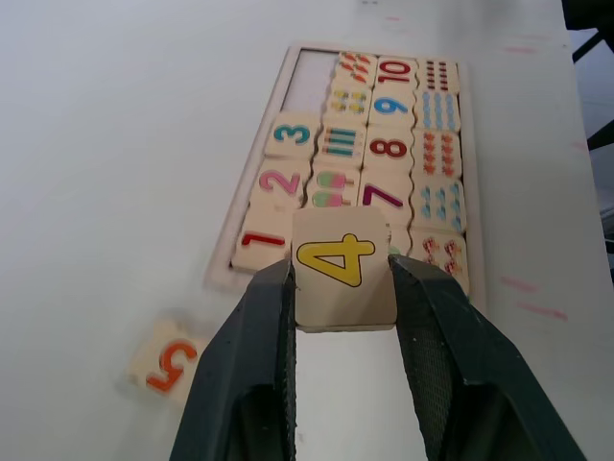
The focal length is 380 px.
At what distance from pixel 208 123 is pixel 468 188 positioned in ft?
0.525

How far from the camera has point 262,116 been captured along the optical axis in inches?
9.42

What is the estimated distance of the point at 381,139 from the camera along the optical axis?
0.221m

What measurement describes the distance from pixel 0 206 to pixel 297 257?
0.195 meters

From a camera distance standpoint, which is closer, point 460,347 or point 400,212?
point 460,347

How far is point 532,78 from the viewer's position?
260 mm

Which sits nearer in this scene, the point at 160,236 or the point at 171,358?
the point at 171,358

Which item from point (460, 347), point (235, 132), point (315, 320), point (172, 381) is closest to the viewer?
point (460, 347)

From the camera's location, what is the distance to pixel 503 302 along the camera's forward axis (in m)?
0.175

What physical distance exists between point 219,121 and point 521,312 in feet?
0.652

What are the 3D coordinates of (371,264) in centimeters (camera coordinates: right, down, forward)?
(1.7, 0.8, 9.8)

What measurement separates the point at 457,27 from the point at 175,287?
286 millimetres

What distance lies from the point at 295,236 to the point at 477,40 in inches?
10.65

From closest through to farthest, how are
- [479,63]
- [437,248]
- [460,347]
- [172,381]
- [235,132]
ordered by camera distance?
[460,347]
[172,381]
[437,248]
[235,132]
[479,63]

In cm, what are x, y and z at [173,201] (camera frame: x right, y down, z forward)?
(-7.3, -1.7, 20.4)

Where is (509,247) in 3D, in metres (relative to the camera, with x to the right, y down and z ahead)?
(0.103, 0.008, 0.190)

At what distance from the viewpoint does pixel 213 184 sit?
0.691 ft

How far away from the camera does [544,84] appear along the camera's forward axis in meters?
0.257

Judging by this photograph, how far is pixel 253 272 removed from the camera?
178 millimetres

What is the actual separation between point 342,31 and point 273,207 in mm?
180

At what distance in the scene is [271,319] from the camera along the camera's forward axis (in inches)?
2.74

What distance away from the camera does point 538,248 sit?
0.190 metres

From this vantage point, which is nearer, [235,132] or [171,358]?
[171,358]
